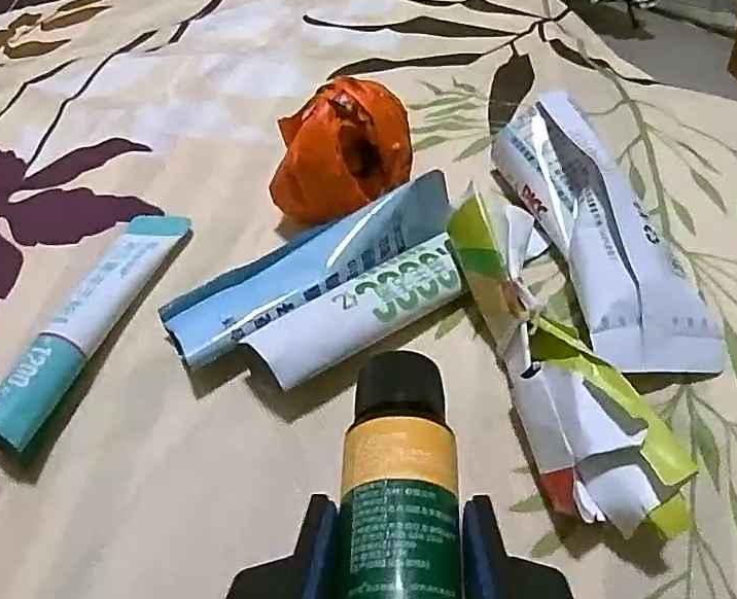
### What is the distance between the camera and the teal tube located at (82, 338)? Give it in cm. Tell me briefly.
15.5 centimeters, roughly.

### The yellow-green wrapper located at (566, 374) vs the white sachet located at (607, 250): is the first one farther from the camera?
No

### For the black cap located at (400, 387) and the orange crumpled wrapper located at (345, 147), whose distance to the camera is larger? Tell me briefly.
The orange crumpled wrapper is the more distant one.

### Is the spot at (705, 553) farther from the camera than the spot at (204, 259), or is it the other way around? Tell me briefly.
The spot at (204, 259) sits farther back.

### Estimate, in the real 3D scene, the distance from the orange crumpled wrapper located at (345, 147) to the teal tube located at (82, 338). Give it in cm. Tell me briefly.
roughly 8.8 centimeters

